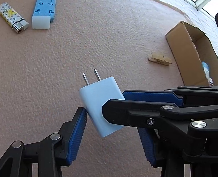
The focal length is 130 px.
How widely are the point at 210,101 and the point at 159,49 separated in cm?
20.4

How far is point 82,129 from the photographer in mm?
106

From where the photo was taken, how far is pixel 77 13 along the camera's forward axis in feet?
0.702

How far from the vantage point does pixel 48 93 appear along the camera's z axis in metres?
0.154

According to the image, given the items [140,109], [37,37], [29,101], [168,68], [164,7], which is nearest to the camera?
[140,109]

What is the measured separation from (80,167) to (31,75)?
13.0 cm

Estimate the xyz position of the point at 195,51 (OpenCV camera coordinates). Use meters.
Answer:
(0.183, -0.073, 0.233)

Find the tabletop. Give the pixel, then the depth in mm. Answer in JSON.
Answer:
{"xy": [89, 35], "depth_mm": 208}

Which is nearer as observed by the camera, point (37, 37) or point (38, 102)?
point (38, 102)

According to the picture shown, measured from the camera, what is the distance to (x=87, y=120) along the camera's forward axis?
6.51 inches

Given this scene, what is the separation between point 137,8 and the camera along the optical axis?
305 mm

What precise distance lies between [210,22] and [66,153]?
1.334m

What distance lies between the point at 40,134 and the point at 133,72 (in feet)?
0.552

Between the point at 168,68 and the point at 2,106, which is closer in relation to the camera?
the point at 2,106

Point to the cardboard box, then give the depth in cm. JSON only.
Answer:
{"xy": [191, 49], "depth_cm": 24.3}

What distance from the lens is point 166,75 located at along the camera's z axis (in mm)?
259

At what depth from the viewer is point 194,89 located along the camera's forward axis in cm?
11.8

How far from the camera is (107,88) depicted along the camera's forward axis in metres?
0.119

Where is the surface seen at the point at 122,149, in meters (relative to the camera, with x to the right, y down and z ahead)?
(0.018, 0.084, 0.171)
